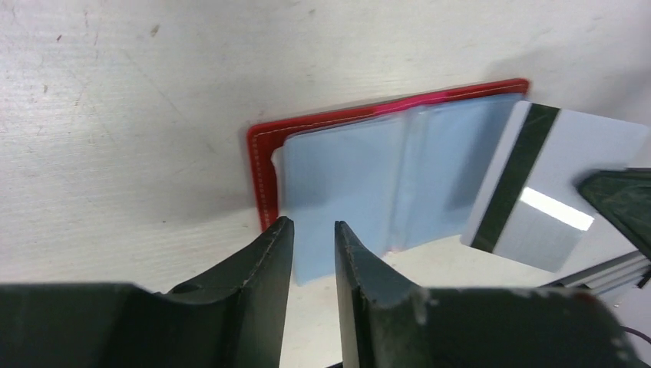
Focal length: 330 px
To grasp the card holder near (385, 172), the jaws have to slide right.
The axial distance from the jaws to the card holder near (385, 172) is 3.4 centimetres.
